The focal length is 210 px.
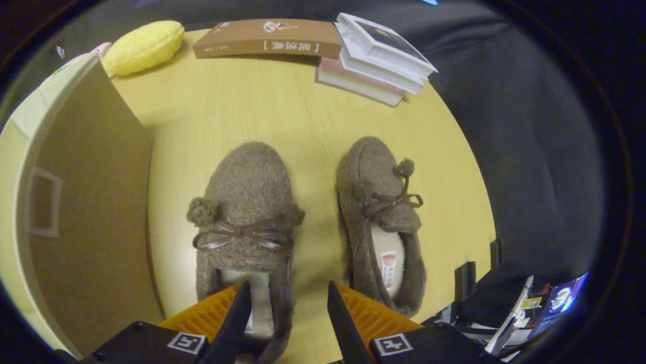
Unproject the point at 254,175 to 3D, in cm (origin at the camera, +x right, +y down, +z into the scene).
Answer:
(-5.6, -0.7, 16.9)

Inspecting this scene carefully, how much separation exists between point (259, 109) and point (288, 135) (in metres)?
0.065

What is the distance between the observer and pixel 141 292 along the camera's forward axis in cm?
11.7

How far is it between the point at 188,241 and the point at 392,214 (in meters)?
0.203

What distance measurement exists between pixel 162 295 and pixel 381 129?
1.350 ft

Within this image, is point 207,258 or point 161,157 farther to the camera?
point 161,157

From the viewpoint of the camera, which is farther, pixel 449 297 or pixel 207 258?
pixel 449 297

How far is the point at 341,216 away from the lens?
251mm

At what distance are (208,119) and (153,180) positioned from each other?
0.385ft

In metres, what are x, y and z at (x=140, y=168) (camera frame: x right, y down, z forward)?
(-0.202, -0.026, 0.175)

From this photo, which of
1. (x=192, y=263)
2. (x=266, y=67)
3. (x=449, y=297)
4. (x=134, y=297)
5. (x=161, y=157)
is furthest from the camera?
(x=266, y=67)

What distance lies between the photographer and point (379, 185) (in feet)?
0.662

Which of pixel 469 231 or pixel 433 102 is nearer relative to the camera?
pixel 469 231

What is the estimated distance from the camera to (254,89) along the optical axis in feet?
0.969

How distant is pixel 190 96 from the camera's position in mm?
253

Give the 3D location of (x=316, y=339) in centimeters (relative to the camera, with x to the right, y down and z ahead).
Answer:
(-0.1, 20.1, 17.7)

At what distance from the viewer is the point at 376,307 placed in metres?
0.098

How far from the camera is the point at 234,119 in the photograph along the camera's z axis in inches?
10.17

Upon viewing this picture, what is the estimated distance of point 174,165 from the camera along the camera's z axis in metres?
0.204

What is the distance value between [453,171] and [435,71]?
248 millimetres

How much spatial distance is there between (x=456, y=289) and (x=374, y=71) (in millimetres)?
467

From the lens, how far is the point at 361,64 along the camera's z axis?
0.318 meters

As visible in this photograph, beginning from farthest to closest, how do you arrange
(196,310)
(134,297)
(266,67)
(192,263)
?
1. (266,67)
2. (192,263)
3. (134,297)
4. (196,310)
